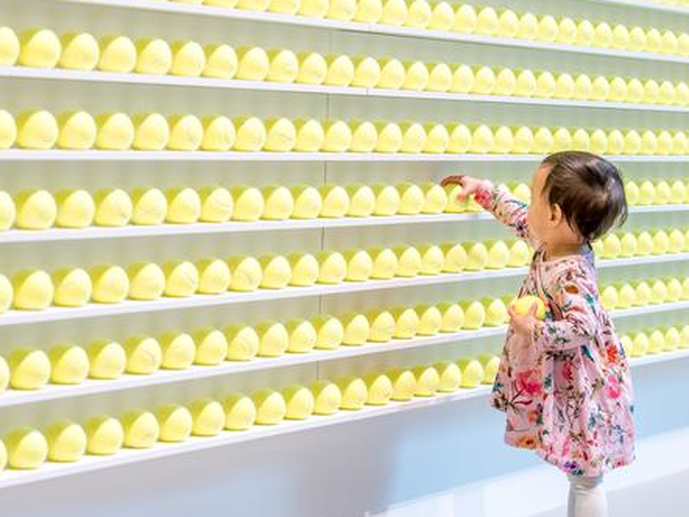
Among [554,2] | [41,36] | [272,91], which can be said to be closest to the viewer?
[41,36]

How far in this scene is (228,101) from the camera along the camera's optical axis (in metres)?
4.21

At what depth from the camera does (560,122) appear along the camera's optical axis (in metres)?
5.39

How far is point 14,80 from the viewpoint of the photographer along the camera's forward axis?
3.67 meters

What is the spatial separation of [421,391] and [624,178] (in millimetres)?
1470

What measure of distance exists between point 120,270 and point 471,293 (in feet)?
5.67

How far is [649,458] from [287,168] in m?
2.37

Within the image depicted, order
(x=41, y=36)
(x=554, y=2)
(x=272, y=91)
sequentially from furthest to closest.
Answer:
(x=554, y=2), (x=272, y=91), (x=41, y=36)

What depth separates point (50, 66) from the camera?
3.53m

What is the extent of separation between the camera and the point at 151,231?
12.4ft

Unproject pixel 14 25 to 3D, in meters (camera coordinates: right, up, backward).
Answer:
(-0.82, 0.58, -3.63)

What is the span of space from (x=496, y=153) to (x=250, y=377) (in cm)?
121

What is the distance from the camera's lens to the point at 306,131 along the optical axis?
425cm

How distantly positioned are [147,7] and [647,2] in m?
2.50

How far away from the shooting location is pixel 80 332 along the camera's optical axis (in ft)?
12.8

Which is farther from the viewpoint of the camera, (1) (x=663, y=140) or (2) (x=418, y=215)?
(1) (x=663, y=140)

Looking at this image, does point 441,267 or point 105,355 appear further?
point 441,267

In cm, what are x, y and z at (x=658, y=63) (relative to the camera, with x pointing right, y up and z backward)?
(129, 80, -593)

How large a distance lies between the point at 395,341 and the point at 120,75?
4.66ft

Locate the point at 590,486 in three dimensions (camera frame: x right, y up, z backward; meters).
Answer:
(0.78, -0.72, -4.61)

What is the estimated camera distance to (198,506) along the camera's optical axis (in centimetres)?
421

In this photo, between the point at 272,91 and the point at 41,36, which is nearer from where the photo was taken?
the point at 41,36

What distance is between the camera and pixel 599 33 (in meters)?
5.37
